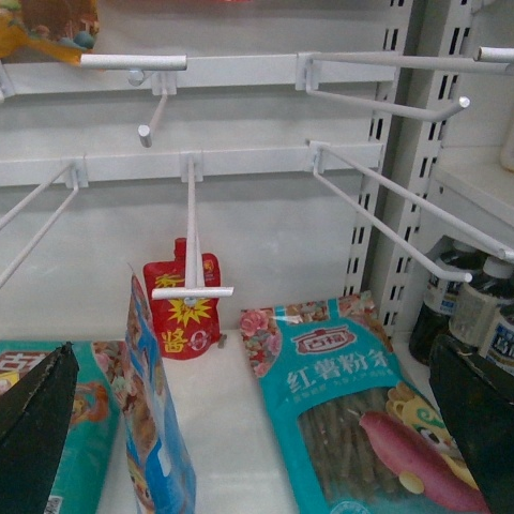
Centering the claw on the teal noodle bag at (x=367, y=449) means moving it 5.7 in to the right and 11.4 in down.
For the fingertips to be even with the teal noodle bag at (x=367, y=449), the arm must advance 7.6 in.
